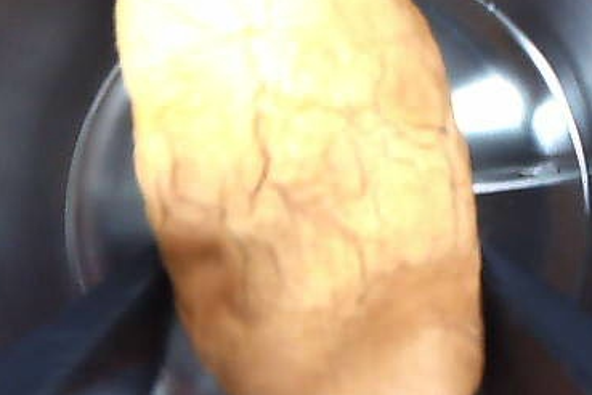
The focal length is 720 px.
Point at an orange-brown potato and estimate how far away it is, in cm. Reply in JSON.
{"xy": [296, 174], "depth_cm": 9.5}
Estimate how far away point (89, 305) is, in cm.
9.7
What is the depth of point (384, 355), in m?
0.098
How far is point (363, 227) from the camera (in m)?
0.096
